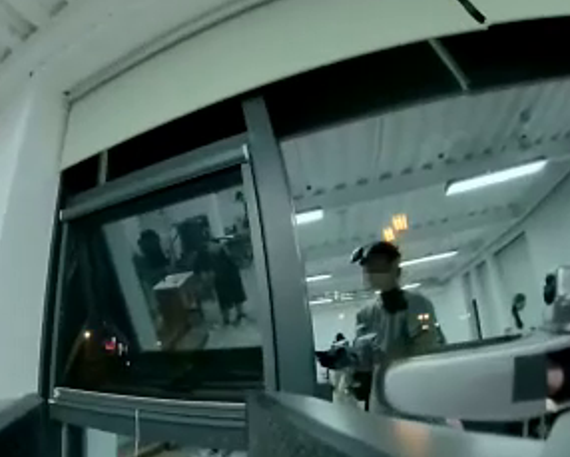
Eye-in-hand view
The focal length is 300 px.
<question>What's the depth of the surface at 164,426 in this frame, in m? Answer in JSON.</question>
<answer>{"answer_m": 0.701}</answer>
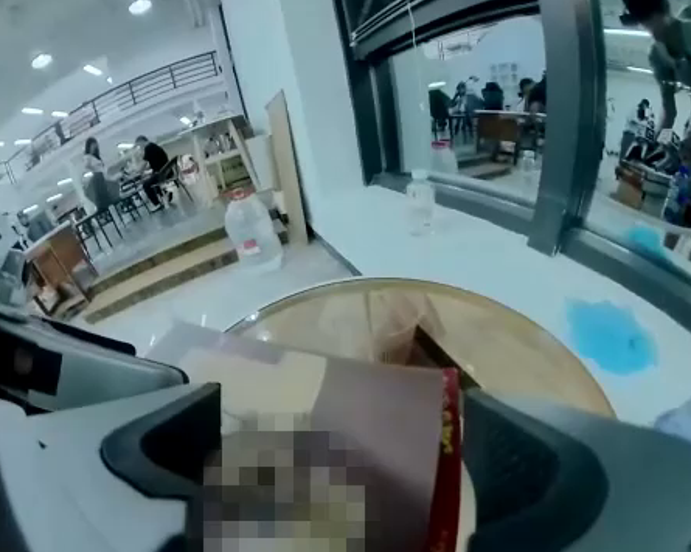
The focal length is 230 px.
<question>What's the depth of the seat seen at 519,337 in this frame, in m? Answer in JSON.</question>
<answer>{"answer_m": 0.283}</answer>
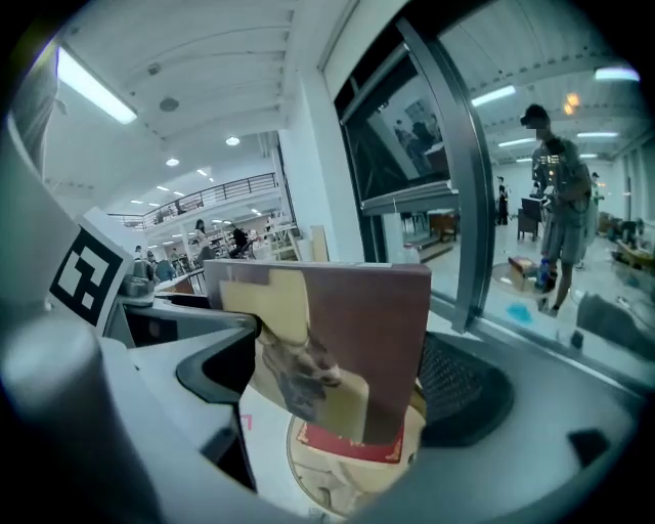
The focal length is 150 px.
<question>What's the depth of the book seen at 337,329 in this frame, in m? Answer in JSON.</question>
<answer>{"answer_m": 0.085}</answer>
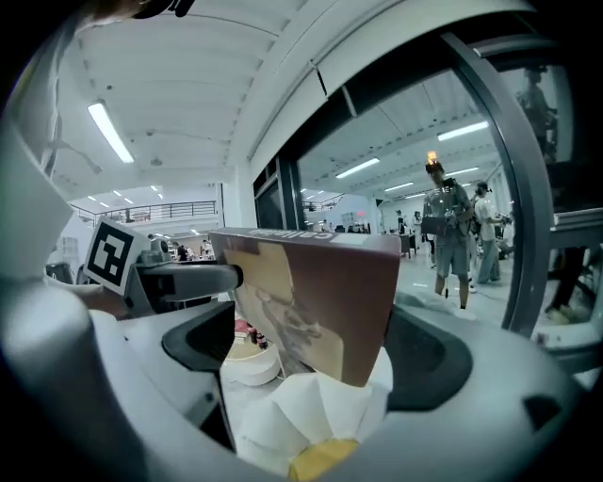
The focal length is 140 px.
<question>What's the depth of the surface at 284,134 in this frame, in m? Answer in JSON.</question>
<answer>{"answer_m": 1.175}</answer>
